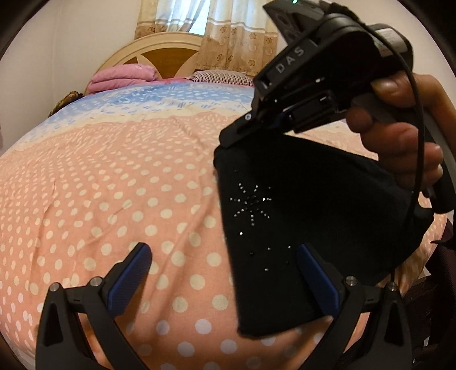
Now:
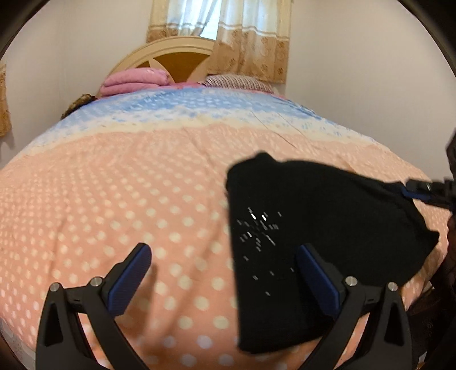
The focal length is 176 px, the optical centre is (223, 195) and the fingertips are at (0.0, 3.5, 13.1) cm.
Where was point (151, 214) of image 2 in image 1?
[141, 193]
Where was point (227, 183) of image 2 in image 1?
[215, 160]
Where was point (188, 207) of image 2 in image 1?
[179, 185]
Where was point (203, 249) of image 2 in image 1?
[196, 224]
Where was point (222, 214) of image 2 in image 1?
[214, 189]
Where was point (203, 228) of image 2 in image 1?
[196, 204]
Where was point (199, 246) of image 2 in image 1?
[192, 221]
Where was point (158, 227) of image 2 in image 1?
[148, 206]
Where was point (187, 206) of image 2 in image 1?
[178, 184]
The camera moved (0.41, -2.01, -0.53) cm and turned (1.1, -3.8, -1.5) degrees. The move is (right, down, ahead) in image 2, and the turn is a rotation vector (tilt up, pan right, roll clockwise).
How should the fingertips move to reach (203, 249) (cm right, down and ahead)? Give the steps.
Same point in image 1: (196, 224)
Lens distortion: too large to triangulate
Depth ≈ 14.0 cm
Right of the camera ≈ -1.6 cm
Down from the camera ≈ 4.5 cm
Offset = (right, down, depth) - fingertips = (-1.6, 4.5, 14.0) - (0.0, 3.5, 13.1) = (-1.6, 1.0, 0.9) cm
Between the fingers? maybe
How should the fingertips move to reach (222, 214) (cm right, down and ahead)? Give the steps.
Same point in image 1: (214, 189)
Lens distortion: small
With the camera's turn undone = (214, 189) rotated by (-1.1, 3.8, 1.5) degrees = (226, 192)
Parallax in y = 192 - 214 = -22 px
Pixels from centre = 192 - 195 = -3 px
Depth = (focal length * move down - pixels from centre * move ahead) / parallax = (176 * (-2.01) - (-3) * (-0.53)) / (-22) = (-353.76 - 1.59) / (-22) = -355.35 / (-22) = 16.2 cm
Right of the camera = (x - centre x) * depth / focal length = (222 - 223) * 16.2 / 176 = -0.1 cm
Down from the camera = (y - centre y) * depth / focal length = (214 - 195) * 16.2 / 176 = 1.7 cm
Offset = (right, down, depth) - fingertips = (-0.1, 1.7, 16.2) - (0.0, 3.5, 13.1) = (-0.1, -1.8, 3.1) cm
Between the fingers? no
